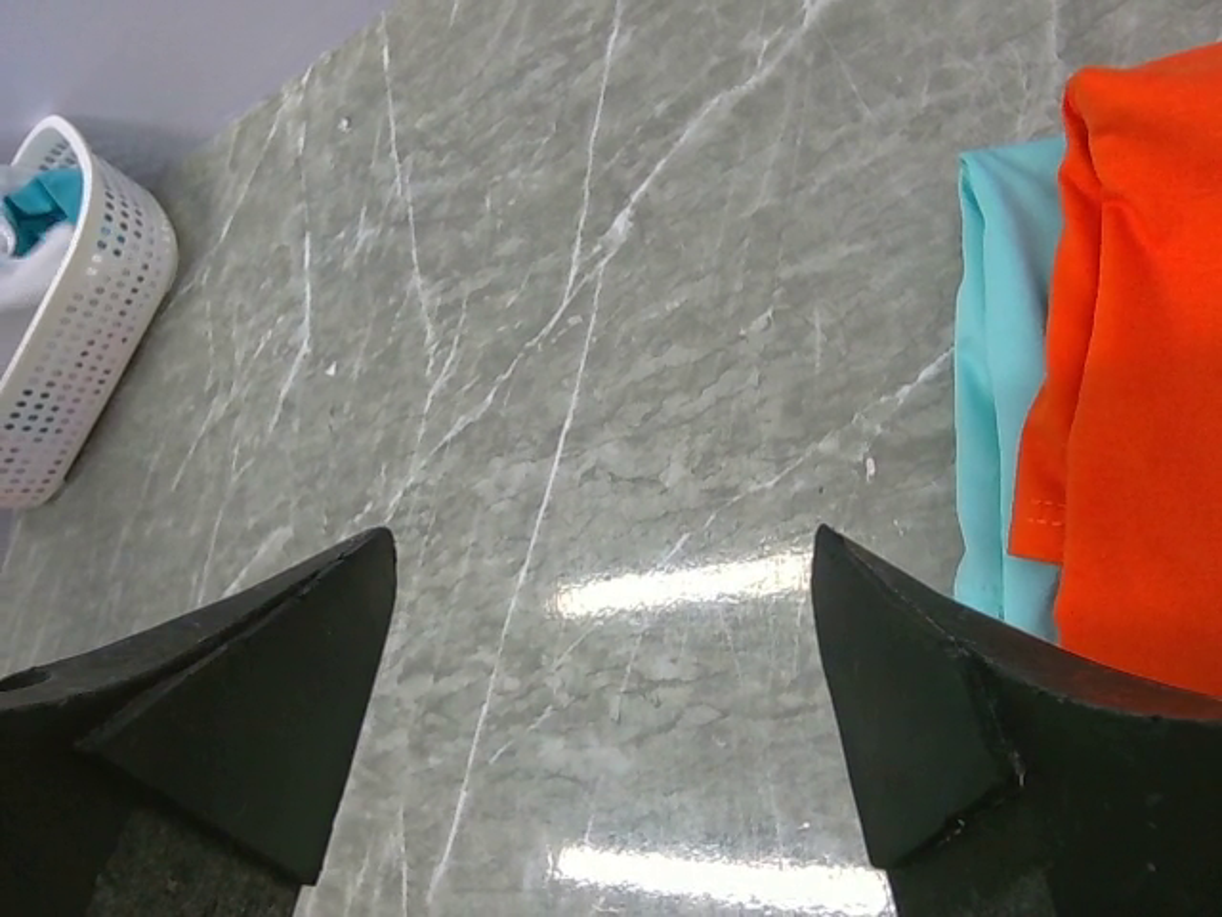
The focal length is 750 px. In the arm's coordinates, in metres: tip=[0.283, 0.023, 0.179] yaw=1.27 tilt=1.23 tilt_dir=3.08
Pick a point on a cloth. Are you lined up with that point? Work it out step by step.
Cloth: pixel (1117, 497)
Where the gripper would land if lowered straight down: (861, 607)
Gap right in the image ~ 0.088 m
Gap up in the image ~ 0.023 m
Image right, in the arm's axes = (cos(yaw), sin(yaw)) = (cos(1.27), sin(1.27)) = (0.296, 0.955)
Image up, in the arm's axes = (-sin(yaw), cos(yaw)) = (-0.955, 0.296)
Move = gap right * image right + gap up * image up = 0.088 * (0.296, 0.955) + 0.023 * (-0.955, 0.296) = (0.004, 0.091) m
New position = tip + move = (0.283, 0.023) + (0.004, 0.091) = (0.287, 0.114) m
Length of the move = sqrt(0.004**2 + 0.091**2) = 0.091 m
Lined up (within 0.02 m)? 0.091 >= 0.02, so no
